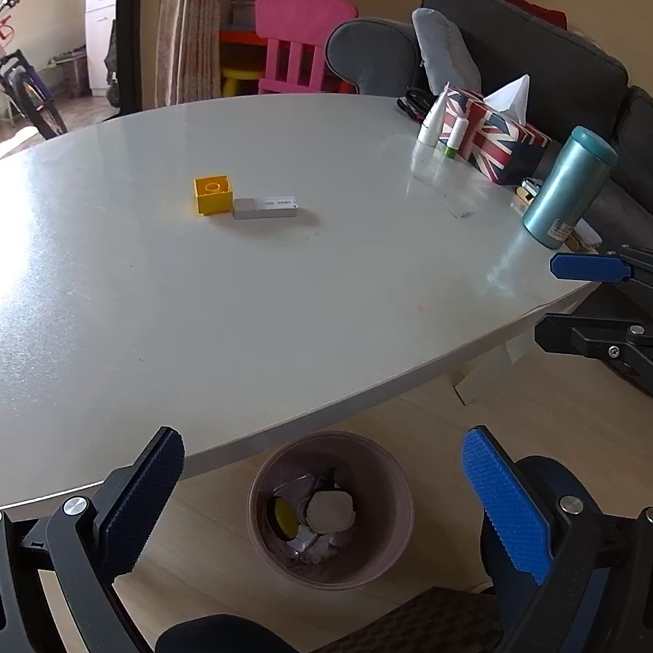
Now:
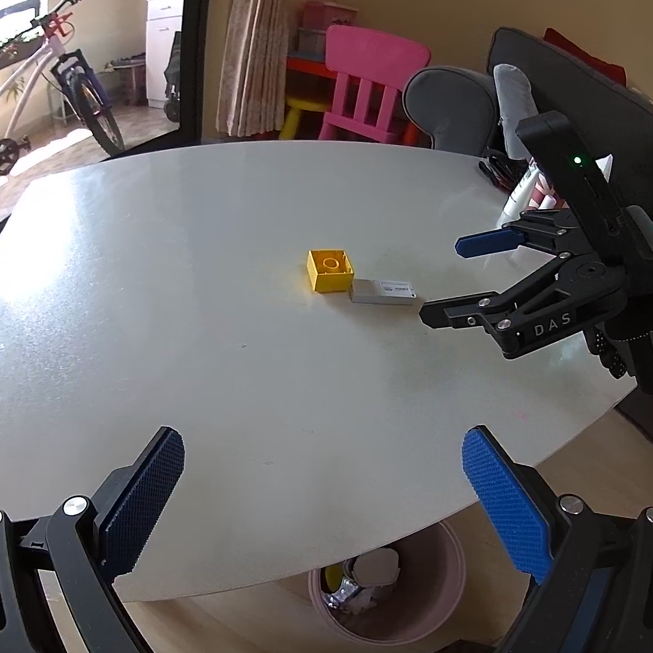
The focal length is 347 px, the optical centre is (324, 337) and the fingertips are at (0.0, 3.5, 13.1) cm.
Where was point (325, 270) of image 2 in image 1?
[206, 192]
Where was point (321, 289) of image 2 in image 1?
[205, 211]
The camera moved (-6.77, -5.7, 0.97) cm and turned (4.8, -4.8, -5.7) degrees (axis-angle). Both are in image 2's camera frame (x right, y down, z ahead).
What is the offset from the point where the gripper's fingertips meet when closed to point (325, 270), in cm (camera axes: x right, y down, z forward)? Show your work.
In image 1: (206, 192)
Lens distortion: too large to triangulate
Depth ≈ 28.3 cm
Right of the camera = (x − centre x) × depth ÷ focal length = (325 − 324) × 28.3 ÷ 347 = 0.1 cm
Down from the camera = (y − centre y) × depth ÷ focal length = (270 − 337) × 28.3 ÷ 347 = -5.5 cm
From the fingertips = (right, down, depth) − fingertips = (0.1, -5.5, 28.3) − (0.0, 3.5, 13.1) = (0.1, -9.0, 15.2) cm
Between the fingers? no
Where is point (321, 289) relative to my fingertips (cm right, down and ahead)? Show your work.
In image 1: (205, 211)
Lens distortion: too large to triangulate
Depth ≈ 28.7 cm
Right of the camera = (x − centre x) × depth ÷ focal length = (321 − 324) × 28.7 ÷ 347 = -0.2 cm
Down from the camera = (y − centre y) × depth ÷ focal length = (289 − 337) × 28.7 ÷ 347 = -4.0 cm
From the fingertips = (right, down, depth) − fingertips = (-0.2, -4.0, 28.7) − (0.0, 3.5, 13.1) = (-0.2, -7.5, 15.6) cm
Between the fingers? no
